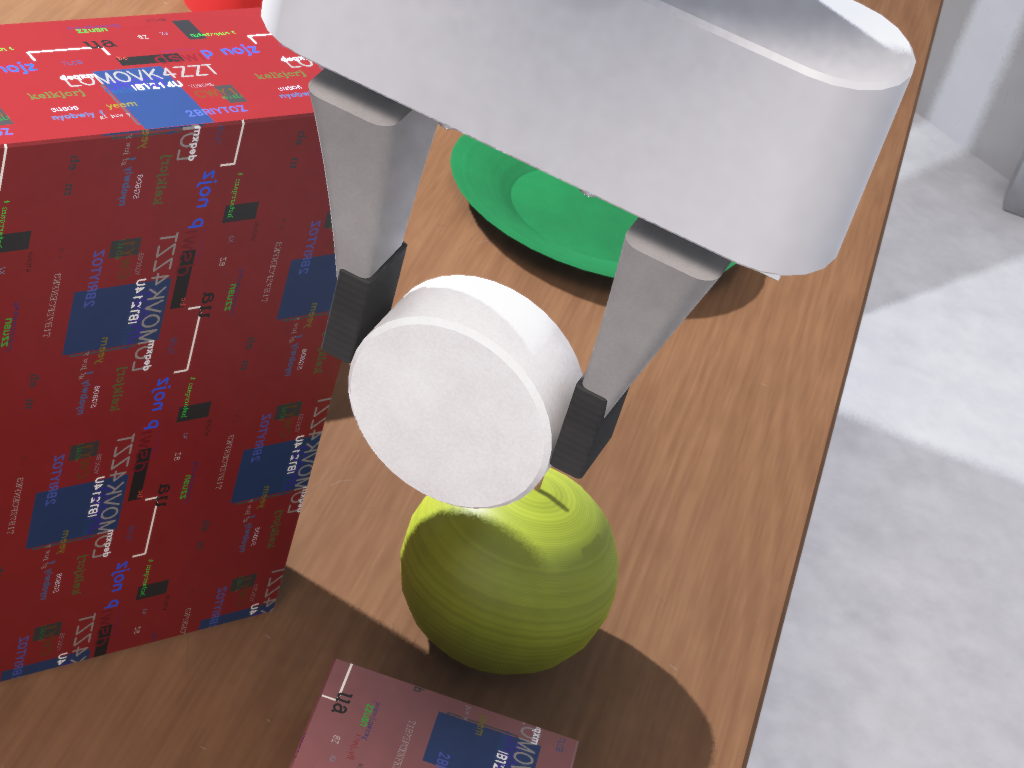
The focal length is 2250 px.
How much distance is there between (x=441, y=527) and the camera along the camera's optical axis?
2.516 ft

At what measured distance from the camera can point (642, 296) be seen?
47.7cm

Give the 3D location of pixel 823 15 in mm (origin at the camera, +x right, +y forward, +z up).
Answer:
(62, 447, 73)

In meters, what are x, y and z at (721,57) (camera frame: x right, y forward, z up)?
(0.041, 0.436, 0.063)

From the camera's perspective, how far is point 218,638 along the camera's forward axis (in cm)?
77.6

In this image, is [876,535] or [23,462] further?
[876,535]

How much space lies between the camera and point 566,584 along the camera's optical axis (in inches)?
29.93

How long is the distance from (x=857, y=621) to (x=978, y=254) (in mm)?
927

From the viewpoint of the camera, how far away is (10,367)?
2.130ft

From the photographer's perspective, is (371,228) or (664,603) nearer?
(371,228)

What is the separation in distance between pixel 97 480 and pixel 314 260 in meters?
0.096

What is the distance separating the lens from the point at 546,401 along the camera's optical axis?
20.18 inches

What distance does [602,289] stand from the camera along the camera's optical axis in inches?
40.91

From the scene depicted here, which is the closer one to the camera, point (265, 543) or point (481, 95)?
point (481, 95)

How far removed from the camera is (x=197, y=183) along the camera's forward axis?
2.131 feet

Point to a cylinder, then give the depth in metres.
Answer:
[464, 391], 0.518 metres

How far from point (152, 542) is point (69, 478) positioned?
0.051 m

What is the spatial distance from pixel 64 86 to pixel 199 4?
0.531 meters
